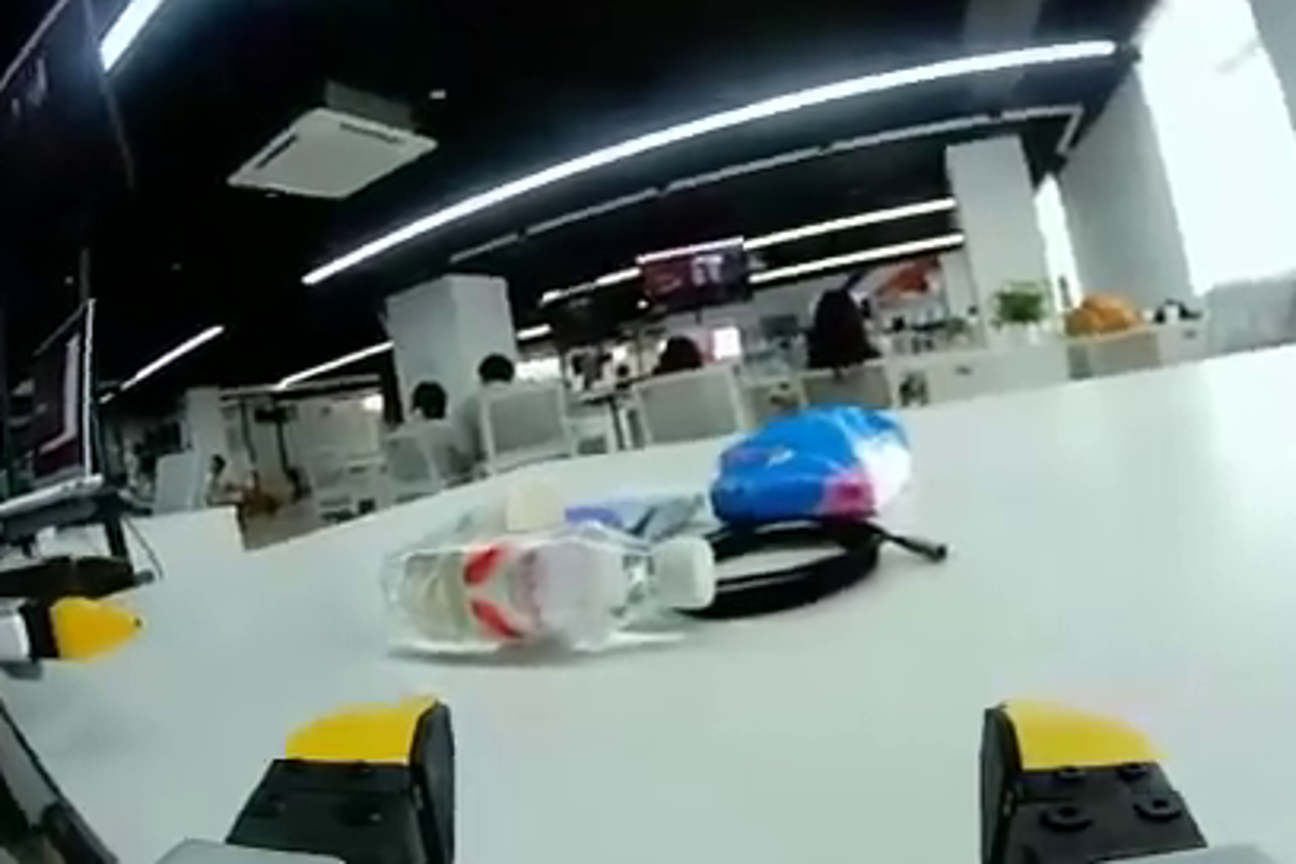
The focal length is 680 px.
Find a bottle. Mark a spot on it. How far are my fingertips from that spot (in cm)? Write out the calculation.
Where the fingertips would meet: at (757, 689), depth ≈ 12.8 cm
Bottle: at (560, 586), depth ≈ 30.1 cm
Ahead = object depth - fingertip depth = 30.1 - 12.8 = 17.3 cm
Right of the fingertips ≈ -7.6 cm
Down from the fingertips ≈ 2.4 cm
Straight-line distance = √(ahead² + right² + down²) = √(17.3² + (-7.6)² + 2.4²) = 19.0 cm
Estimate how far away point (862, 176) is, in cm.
516.0
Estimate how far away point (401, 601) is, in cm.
33.1
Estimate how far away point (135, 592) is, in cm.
58.6
